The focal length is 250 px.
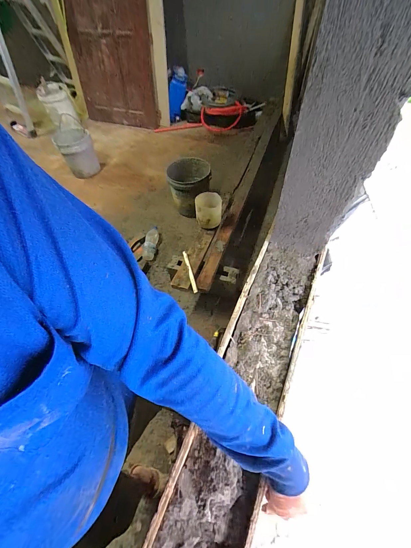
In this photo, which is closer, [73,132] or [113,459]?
[113,459]

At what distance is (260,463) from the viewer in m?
0.30

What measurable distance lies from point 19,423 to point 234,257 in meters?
1.52

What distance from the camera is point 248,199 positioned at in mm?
1773

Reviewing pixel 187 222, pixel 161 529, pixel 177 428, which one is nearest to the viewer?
pixel 161 529

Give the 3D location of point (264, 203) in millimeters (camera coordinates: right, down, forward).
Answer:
(417, -500, 1767)

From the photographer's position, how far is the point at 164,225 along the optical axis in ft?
6.56

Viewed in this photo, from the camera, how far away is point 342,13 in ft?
0.89

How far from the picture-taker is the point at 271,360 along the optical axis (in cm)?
45.7

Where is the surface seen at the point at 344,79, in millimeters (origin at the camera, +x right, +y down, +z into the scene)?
(179, -250, 321)

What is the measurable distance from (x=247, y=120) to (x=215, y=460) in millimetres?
2655

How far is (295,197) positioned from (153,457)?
1184 mm

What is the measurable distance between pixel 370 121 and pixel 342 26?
0.391 ft

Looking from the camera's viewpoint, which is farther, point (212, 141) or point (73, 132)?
point (212, 141)

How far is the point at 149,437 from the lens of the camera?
1123mm

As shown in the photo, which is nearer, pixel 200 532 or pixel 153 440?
pixel 200 532

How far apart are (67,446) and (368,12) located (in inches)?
21.91

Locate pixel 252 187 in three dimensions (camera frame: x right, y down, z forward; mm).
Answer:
(343, -636, 1835)

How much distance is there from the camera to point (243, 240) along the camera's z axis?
1664 mm

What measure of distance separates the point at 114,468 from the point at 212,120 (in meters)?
2.81

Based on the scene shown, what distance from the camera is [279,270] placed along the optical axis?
551 millimetres

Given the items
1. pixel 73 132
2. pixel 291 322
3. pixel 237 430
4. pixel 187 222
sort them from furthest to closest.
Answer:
1. pixel 73 132
2. pixel 187 222
3. pixel 291 322
4. pixel 237 430

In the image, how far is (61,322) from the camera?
0.643 feet
